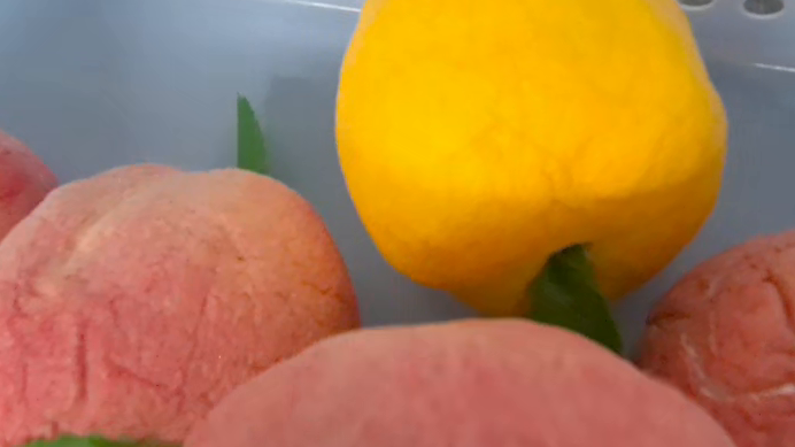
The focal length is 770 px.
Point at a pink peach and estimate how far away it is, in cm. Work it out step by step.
Pixel: (163, 277)
Endpoints: (128, 166), (162, 440)
Size in the image = √((162 - 128)² + (440 - 166)²) = 276 px
Actual size ≈ 4.6 cm
Depth = focal length × actual size / size in the image = 770 × 4.6 / 276 = 12.8 cm
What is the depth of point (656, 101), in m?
0.117
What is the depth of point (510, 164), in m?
0.118
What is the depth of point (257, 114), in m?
0.196
